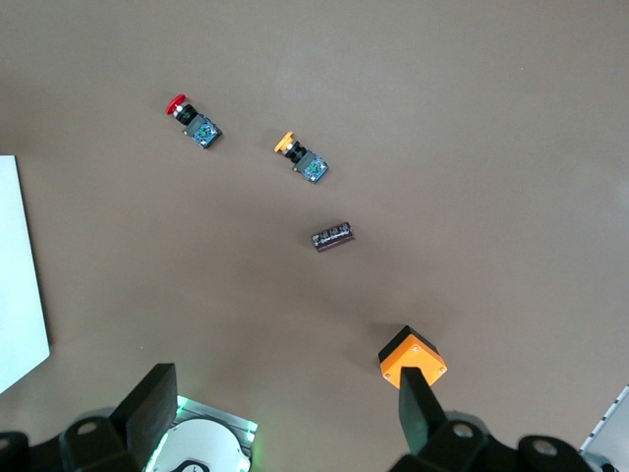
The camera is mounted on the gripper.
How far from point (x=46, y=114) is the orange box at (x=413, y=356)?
Looks like 680 millimeters.
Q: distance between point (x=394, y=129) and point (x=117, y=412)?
Approximately 534 millimeters.
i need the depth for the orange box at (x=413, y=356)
Roughly 595 millimeters from the viewpoint.
